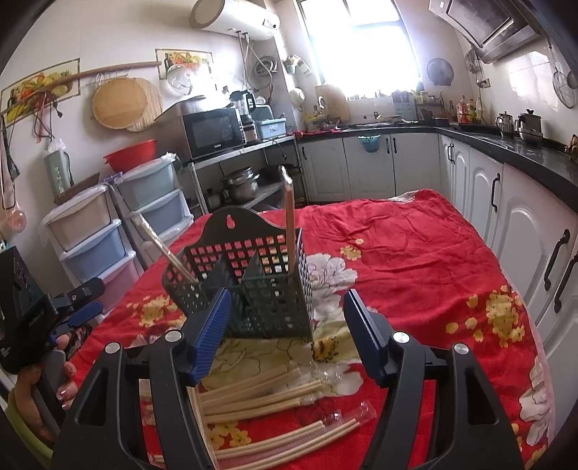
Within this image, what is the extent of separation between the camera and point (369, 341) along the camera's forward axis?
0.251 ft

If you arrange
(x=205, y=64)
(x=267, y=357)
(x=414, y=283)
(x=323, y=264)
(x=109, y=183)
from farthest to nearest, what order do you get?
(x=205, y=64), (x=109, y=183), (x=323, y=264), (x=414, y=283), (x=267, y=357)

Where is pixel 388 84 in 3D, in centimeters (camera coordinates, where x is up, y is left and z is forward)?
(159.8, -105.4, 171.2)

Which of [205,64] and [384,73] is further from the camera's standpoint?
[384,73]

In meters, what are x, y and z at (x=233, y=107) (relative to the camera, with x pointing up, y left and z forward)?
(0.811, 0.330, 1.181)

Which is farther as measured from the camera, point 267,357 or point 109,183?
point 109,183

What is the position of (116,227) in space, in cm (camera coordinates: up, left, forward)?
(4.6, 74.0, 75.6)

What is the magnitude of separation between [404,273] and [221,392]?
303 millimetres

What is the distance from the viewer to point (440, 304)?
23.1cm

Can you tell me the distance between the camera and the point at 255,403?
18.5 centimetres

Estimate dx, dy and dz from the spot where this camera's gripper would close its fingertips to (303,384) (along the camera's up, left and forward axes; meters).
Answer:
(-0.120, -0.016, 0.072)

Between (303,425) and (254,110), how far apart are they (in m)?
1.83

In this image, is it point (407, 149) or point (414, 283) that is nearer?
point (414, 283)

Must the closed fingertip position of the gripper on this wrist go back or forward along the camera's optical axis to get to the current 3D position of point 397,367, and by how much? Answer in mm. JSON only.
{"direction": "back", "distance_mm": 70}

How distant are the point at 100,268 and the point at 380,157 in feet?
6.53

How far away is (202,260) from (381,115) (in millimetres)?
2266

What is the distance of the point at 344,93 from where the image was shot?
75.81 inches

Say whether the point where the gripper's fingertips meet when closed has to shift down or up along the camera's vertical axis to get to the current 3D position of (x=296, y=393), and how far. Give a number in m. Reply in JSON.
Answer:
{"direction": "down", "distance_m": 0.126}

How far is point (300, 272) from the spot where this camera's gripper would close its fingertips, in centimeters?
8.4

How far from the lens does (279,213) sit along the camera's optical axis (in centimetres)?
66.0

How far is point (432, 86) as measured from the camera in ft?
4.65

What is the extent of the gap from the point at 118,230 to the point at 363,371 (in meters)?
1.02

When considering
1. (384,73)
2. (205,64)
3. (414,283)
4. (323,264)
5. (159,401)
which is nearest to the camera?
(159,401)

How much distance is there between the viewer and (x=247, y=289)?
0.23 metres

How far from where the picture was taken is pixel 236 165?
178.2 cm

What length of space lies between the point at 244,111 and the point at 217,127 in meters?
0.38

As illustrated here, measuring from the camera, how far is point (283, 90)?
6.307 feet
